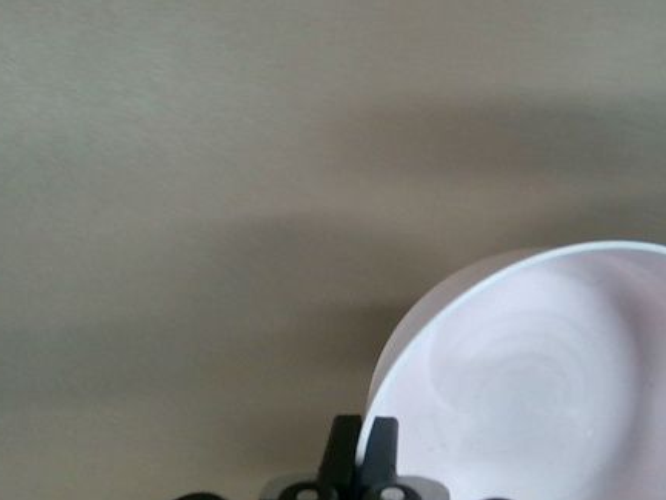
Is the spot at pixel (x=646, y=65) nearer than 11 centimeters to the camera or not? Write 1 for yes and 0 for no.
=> 0
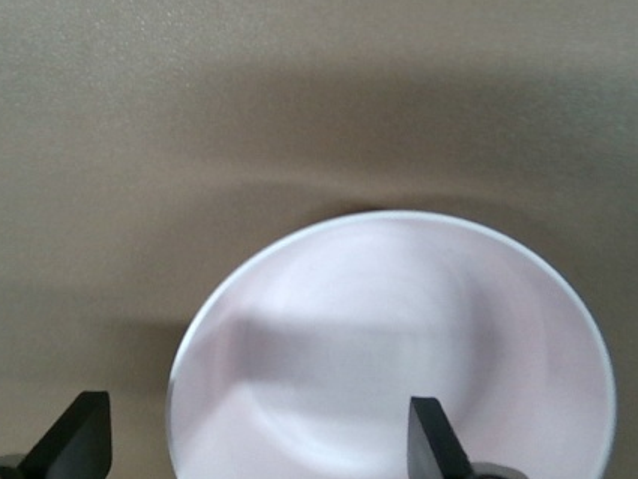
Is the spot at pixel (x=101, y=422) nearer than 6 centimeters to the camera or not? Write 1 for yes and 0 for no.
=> 0
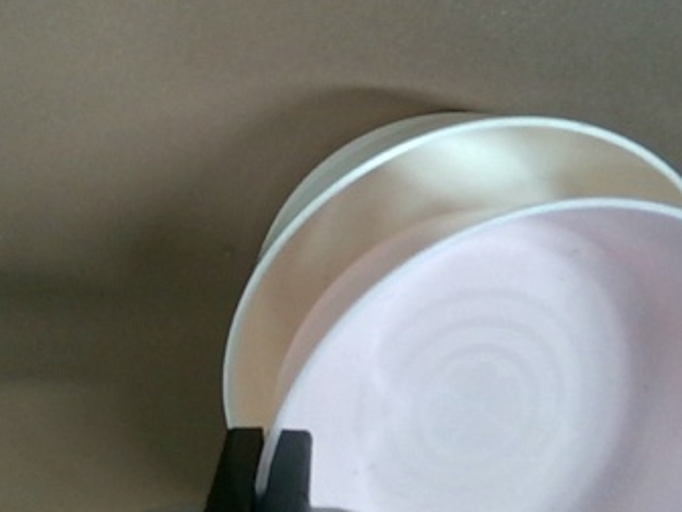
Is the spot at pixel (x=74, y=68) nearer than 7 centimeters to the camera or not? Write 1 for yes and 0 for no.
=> 0
